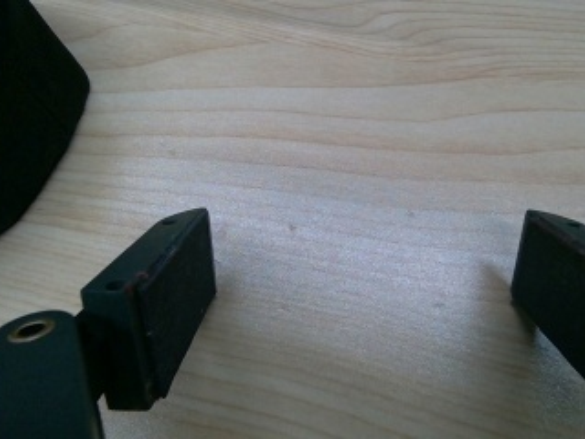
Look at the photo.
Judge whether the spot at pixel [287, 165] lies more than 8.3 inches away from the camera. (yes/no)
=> no
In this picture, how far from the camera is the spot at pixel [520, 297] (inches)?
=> 4
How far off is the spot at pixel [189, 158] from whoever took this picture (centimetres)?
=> 12
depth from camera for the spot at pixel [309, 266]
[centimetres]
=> 10
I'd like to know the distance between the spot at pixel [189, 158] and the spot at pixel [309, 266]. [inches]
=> 2
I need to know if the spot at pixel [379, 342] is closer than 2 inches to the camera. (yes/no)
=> no
